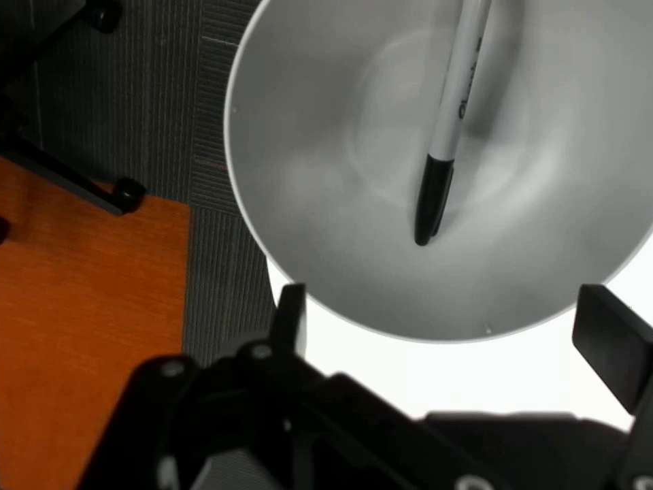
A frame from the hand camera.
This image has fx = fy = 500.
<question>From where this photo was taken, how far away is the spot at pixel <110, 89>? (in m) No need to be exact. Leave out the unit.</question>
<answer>1.04</answer>
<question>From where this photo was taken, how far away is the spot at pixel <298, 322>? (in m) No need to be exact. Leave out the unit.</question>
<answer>0.13</answer>
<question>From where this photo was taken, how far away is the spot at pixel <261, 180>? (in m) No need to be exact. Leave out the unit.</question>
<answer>0.22</answer>
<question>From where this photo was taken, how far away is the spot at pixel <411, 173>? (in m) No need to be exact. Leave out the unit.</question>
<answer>0.26</answer>
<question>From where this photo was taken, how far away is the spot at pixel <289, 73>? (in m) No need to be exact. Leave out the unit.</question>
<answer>0.22</answer>
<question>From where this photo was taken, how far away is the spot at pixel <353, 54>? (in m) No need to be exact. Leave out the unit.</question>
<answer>0.23</answer>
